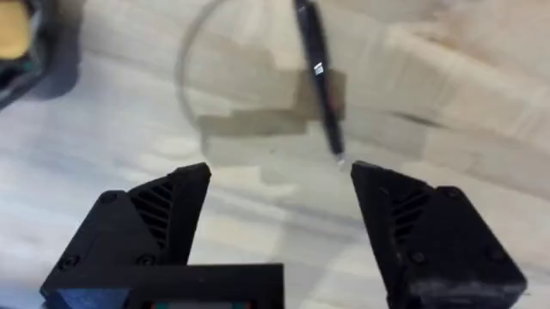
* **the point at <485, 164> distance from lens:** 28.6 centimetres
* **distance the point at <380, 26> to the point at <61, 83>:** 25.0 centimetres
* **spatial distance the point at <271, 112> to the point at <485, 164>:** 20.2 centimetres
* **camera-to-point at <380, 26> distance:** 23.2 centimetres
